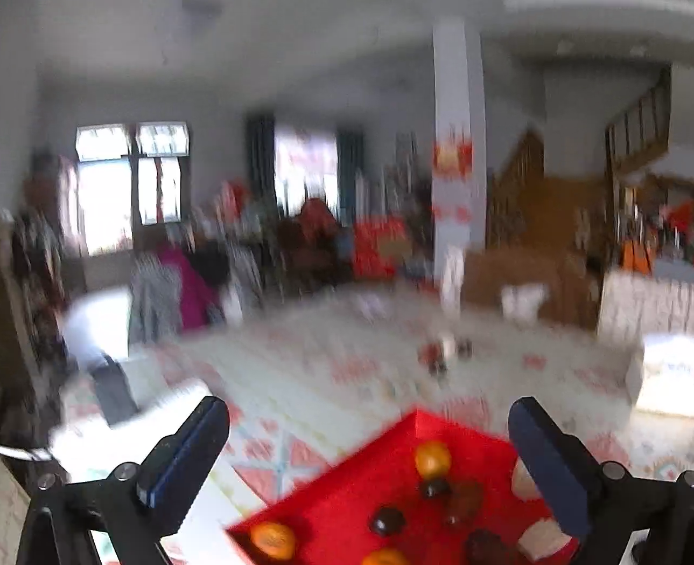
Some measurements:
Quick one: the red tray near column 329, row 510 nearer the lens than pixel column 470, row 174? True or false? True
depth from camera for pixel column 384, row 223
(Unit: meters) 2.80 meters
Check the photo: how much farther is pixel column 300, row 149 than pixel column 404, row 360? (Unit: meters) 4.97 meters
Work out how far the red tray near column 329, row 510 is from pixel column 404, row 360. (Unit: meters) 0.30 meters
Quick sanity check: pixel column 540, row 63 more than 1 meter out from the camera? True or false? True
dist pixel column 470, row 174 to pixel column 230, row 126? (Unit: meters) 4.06 meters
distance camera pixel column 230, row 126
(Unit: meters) 4.71 meters
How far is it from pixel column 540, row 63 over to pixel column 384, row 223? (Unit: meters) 3.57 meters
